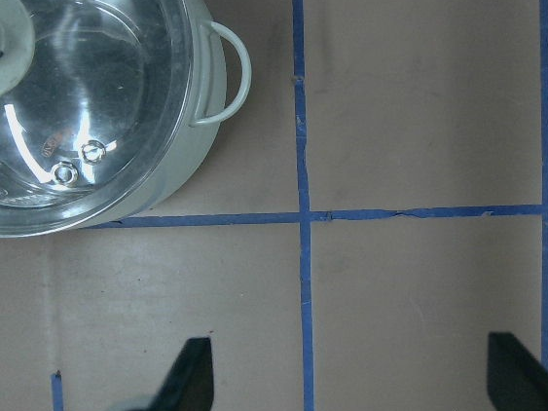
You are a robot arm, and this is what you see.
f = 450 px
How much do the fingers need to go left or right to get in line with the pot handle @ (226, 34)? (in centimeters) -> 7.1 centimeters to the left
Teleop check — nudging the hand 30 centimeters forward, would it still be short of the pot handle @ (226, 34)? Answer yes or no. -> No
